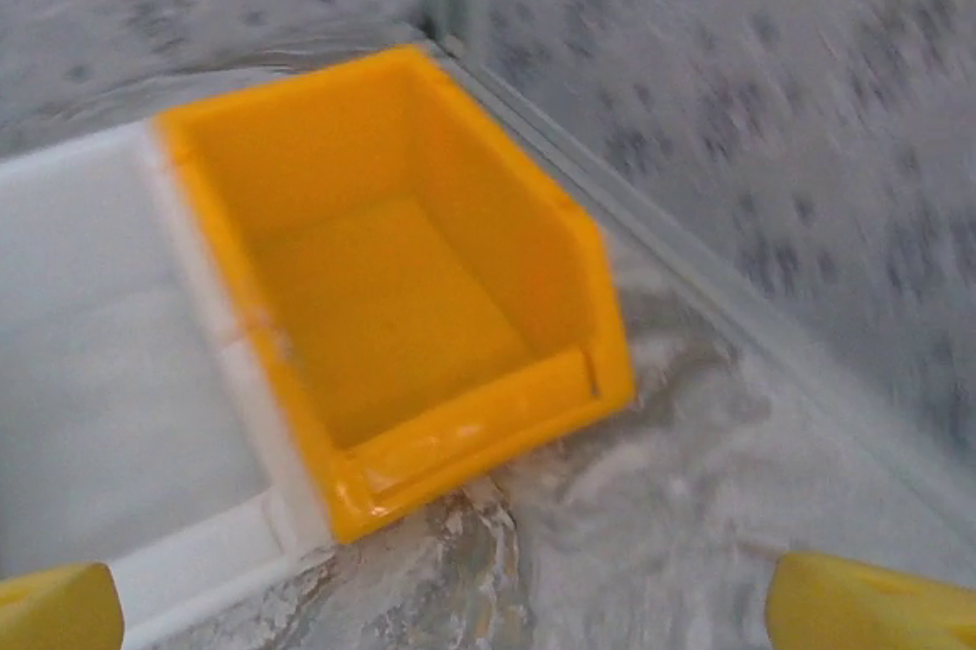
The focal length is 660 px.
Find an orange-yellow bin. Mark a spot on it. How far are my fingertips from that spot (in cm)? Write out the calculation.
Where the fingertips would meet: at (445, 591), depth ≈ 9.3 cm
Orange-yellow bin: at (419, 282), depth ≈ 31.3 cm
Forward = object depth − fingertip depth = 31.3 − 9.3 = 22.0 cm
Right of the fingertips ≈ -1.0 cm
Down from the fingertips ≈ -6.3 cm
Distance = √(forward² + right² + down²) = √(22.0² + (-1.0)² + (-6.3)²) = 22.9 cm
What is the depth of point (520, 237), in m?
0.258
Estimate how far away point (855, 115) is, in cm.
28.4
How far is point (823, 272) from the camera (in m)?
0.333
